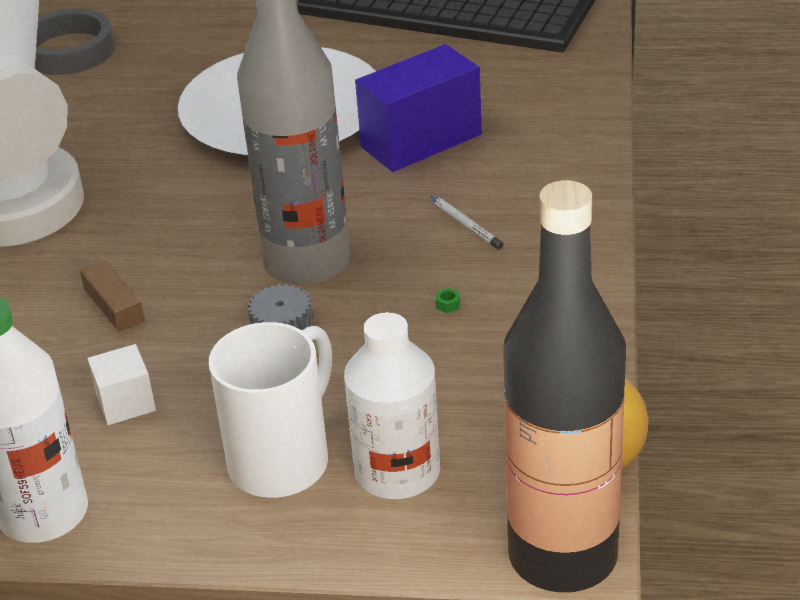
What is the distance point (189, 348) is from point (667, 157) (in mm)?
1481

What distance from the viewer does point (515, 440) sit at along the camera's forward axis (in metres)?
1.02

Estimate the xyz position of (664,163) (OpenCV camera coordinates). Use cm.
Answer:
(43.1, -22.2, 261.7)

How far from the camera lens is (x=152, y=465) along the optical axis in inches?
47.40

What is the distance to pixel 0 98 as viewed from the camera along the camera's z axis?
1350 mm

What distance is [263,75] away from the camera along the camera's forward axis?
4.090 feet

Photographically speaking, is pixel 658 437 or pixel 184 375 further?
pixel 658 437

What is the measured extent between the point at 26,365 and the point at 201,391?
0.709 feet

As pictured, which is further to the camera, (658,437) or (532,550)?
(658,437)

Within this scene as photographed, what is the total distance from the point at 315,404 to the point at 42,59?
0.68 m

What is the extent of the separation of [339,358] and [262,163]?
0.17m

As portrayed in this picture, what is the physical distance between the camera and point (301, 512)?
1.16m

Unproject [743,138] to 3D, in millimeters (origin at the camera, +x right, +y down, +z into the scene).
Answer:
(569, -267, 2660)

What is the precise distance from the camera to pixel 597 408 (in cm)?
98.5

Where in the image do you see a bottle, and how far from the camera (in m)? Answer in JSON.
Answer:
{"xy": [392, 411], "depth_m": 1.108}

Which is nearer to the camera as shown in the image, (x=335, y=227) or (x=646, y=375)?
(x=335, y=227)

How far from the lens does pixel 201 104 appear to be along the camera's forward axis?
62.11 inches

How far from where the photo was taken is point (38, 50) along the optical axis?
1.66 meters
